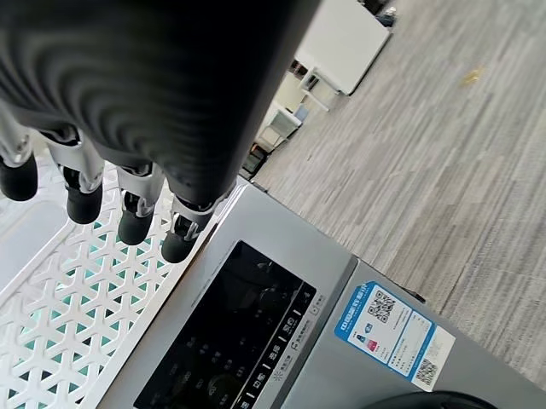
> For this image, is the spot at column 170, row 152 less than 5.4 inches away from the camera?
Yes
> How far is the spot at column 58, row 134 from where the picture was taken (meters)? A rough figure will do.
0.08 meters
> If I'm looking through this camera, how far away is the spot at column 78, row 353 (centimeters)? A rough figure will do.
23 centimeters
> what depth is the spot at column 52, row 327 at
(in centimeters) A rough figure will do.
23 centimeters
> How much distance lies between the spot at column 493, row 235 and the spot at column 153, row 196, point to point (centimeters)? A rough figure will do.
112 centimeters
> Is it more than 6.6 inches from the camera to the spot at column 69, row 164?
No
